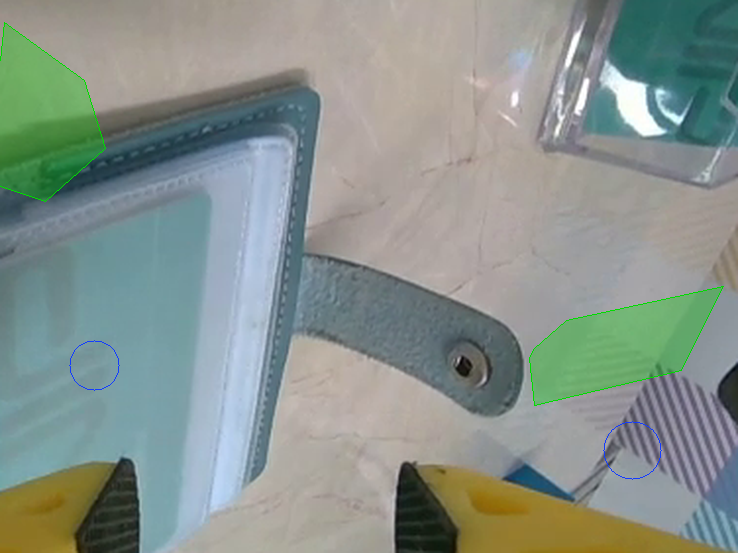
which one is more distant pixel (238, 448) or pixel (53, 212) That would be pixel (238, 448).
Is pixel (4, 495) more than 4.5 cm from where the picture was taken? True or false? true
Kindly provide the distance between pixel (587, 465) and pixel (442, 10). They're about 56.6 cm apart.
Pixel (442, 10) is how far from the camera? Approximately 16.4 cm.
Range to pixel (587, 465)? About 66.6 cm.
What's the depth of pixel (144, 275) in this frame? Depth: 12.0 cm.
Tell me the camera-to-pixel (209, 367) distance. Estimated at 14.6 cm.
